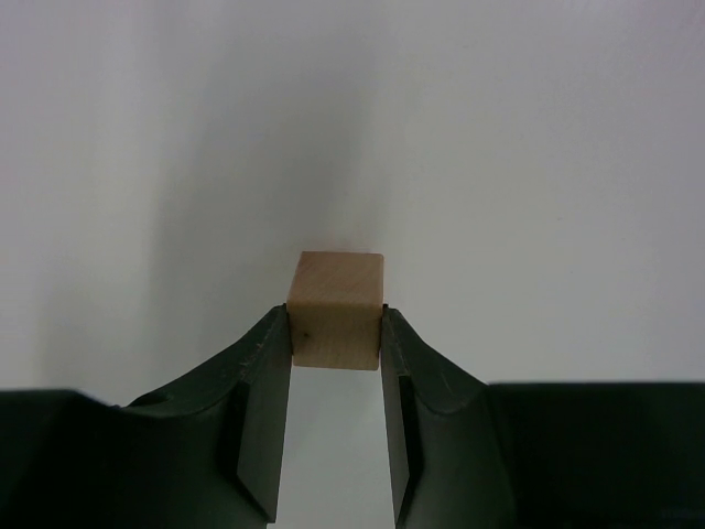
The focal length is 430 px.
What's the camera's distance to the wood block located at (338,289)?
1: 0.065 m
2: 0.044 m
3: 0.145 m
4: 0.097 m
3: 0.145 m

Say how far the surface at (652,230) is from the wood block located at (338,289).
1: 0.069 m
2: 0.135 m
3: 0.508 m
4: 0.262 m
2: 0.135 m

Give an estimate of the distance between the surface at (349,504) and the surface at (229,402).
1: 0.157 m
2: 0.240 m
2: 0.240 m

Give the range difference of the surface at (349,504) relative to the surface at (21,260).
1: 0.110 m
2: 0.055 m
1: 0.110 m

